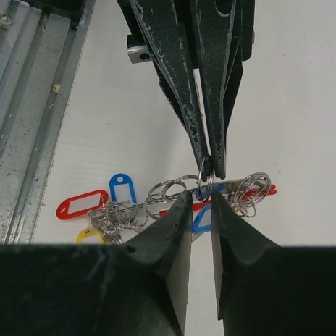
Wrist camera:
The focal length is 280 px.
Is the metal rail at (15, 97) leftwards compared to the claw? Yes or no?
yes
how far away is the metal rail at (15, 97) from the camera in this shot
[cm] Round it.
I'd estimate 27 centimeters.
